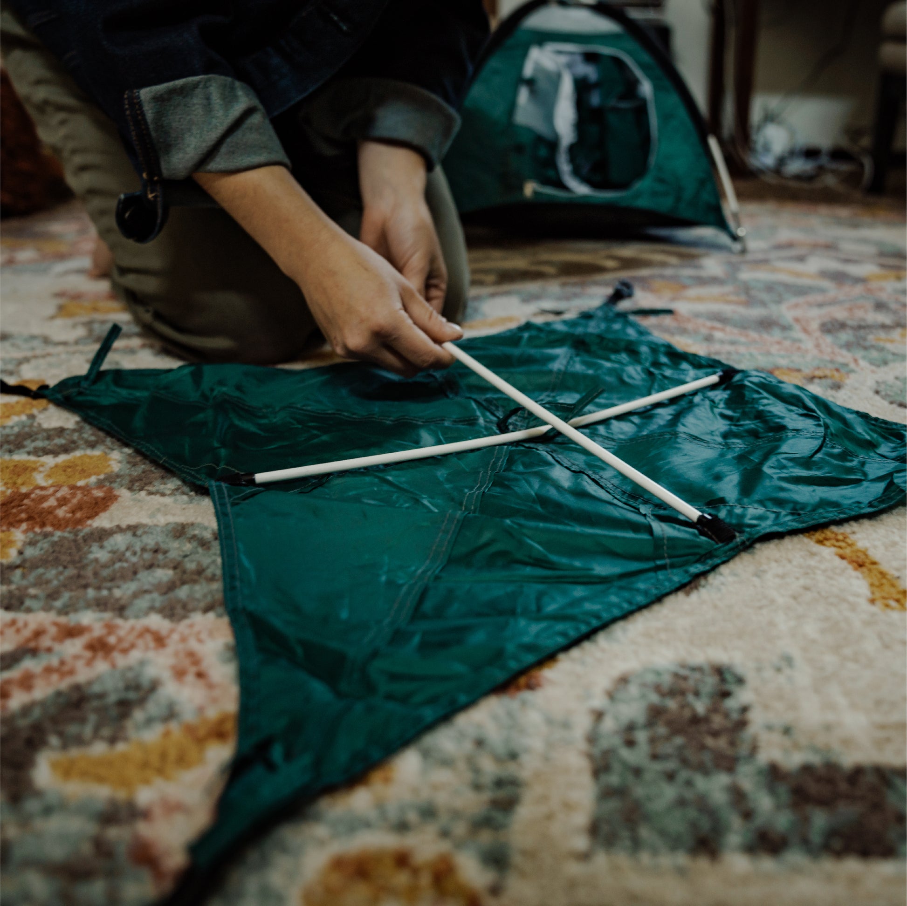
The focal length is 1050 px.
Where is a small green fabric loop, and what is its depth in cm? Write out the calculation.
Pixel: (101, 355)
Edge pixels: (84, 385), (118, 324)
Apparent span = sqrt((118 - 84)^2 + (385 - 324)^2) = 70 px
Physical span: about 6.5 cm
Depth = focal length * physical span / apparent span = 1050 * 6.5 / 70 = 97.5 cm
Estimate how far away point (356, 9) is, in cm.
96.8
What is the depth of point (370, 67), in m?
1.11
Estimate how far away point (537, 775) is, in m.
0.63
